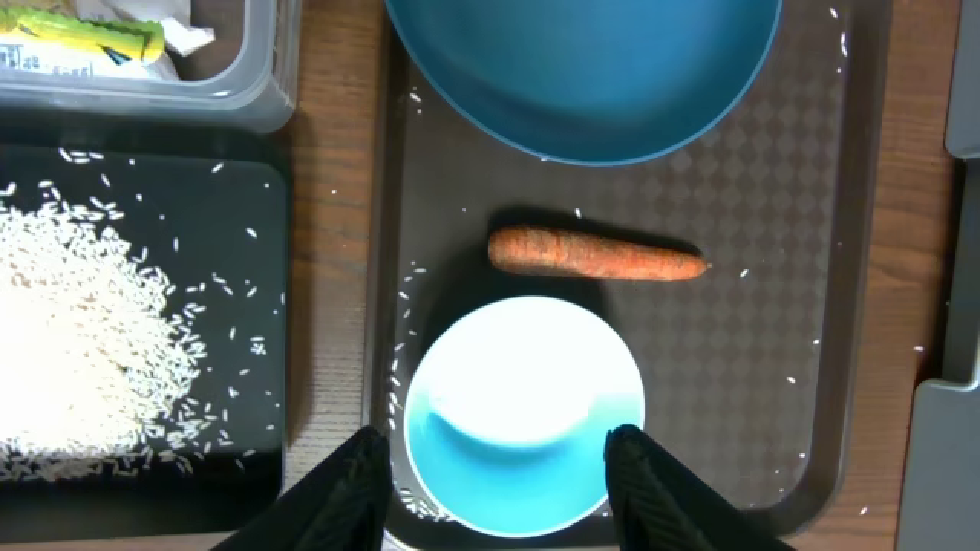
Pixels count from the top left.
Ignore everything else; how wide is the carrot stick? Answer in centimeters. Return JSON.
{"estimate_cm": 2.2}
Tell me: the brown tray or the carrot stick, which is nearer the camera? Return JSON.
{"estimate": "carrot stick"}
